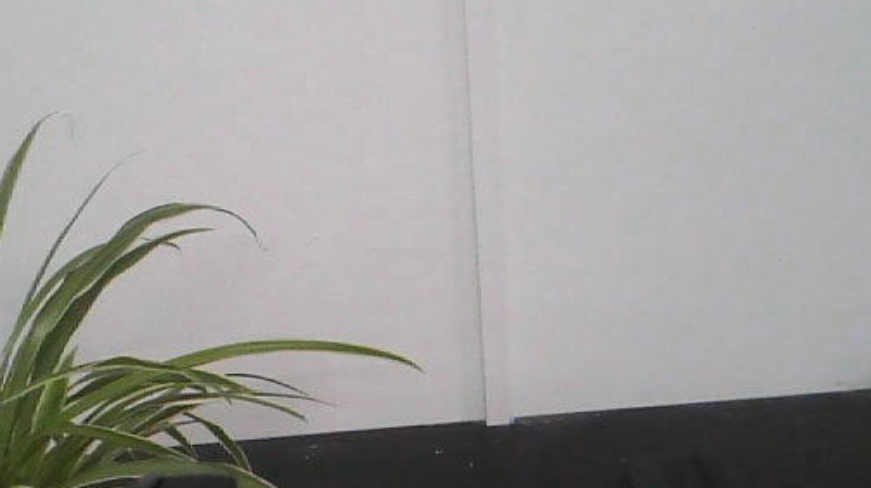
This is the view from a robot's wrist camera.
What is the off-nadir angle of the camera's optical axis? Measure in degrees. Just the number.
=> 74
